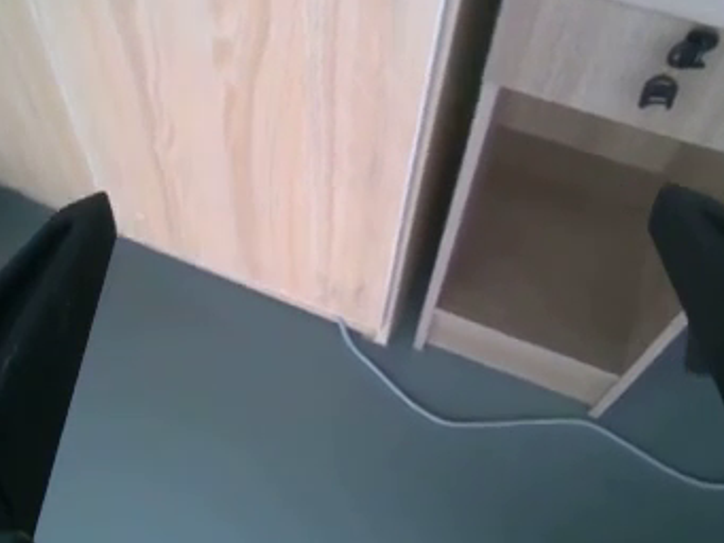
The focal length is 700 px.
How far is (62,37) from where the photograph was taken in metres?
0.70

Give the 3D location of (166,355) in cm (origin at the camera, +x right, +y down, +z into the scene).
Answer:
(-28.8, 12.5, 100.8)

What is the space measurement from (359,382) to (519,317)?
0.796 feet

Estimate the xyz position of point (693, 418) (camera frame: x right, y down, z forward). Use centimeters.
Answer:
(47.7, 21.4, 105.7)

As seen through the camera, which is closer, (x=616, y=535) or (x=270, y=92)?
(x=270, y=92)

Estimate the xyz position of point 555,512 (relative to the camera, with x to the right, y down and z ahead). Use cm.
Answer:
(25.1, 31.8, 95.3)

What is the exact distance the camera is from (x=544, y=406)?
1032 millimetres

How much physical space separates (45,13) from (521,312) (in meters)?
0.69

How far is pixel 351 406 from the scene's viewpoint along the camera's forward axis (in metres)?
1.00

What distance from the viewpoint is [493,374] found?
1.05 metres

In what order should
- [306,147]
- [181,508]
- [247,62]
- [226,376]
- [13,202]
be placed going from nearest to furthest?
1. [247,62]
2. [306,147]
3. [181,508]
4. [226,376]
5. [13,202]

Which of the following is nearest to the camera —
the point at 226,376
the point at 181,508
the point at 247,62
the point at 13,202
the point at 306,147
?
the point at 247,62

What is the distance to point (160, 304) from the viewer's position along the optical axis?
1.05 m

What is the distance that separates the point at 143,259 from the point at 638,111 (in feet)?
2.54

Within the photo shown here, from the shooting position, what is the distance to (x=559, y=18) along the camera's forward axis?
1.746 ft

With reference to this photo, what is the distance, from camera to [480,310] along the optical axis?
37.86 inches

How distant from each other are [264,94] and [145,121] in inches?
6.93

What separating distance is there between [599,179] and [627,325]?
10.12 inches

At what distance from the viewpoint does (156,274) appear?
3.533ft

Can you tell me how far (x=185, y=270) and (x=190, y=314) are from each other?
0.08 meters

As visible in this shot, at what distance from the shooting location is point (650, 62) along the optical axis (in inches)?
21.13

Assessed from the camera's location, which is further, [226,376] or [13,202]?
[13,202]

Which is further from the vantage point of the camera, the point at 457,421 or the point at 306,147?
the point at 457,421
